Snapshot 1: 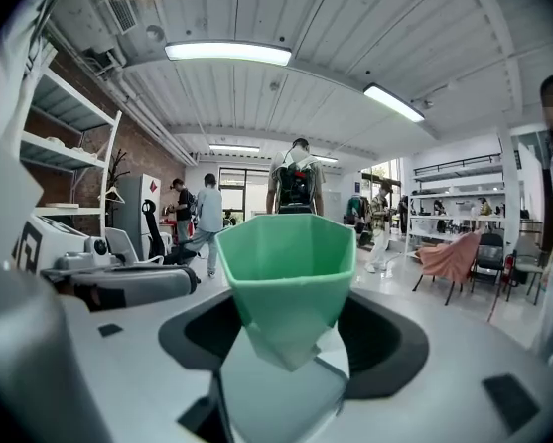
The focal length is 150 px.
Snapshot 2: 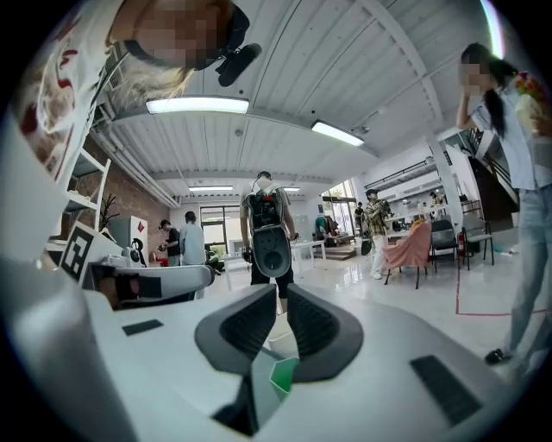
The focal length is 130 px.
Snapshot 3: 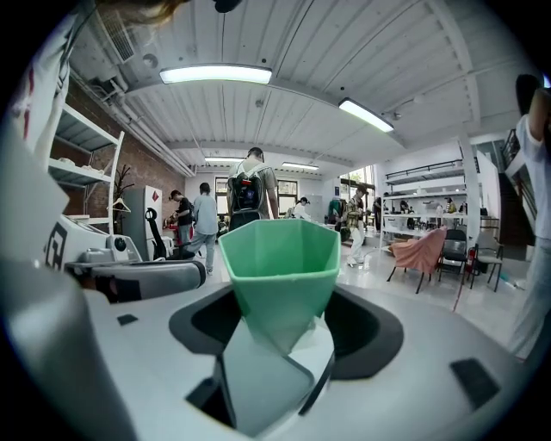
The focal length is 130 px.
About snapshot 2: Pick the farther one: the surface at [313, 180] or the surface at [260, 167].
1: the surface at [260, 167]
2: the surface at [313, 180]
2
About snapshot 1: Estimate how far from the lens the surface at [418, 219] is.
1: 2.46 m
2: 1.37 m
1
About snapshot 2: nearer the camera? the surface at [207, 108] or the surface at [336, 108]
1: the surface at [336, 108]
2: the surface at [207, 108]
2
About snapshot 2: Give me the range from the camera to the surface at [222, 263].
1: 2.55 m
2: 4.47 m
2
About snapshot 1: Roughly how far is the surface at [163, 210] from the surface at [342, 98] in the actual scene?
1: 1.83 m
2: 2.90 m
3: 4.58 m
3
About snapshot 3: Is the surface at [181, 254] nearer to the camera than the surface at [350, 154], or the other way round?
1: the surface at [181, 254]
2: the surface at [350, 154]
1
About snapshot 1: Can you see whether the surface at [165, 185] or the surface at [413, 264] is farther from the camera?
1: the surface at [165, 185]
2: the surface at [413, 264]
1
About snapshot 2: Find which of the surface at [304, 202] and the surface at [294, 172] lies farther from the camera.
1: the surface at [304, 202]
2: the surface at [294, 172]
1
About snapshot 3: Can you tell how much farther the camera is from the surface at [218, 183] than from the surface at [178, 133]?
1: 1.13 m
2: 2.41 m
2
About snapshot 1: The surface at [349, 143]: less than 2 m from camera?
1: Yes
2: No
2
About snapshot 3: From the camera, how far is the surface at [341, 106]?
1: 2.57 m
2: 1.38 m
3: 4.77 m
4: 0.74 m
2
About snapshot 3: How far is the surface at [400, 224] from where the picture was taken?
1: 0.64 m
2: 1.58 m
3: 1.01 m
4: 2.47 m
4
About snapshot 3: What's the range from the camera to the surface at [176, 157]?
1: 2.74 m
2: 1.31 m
1
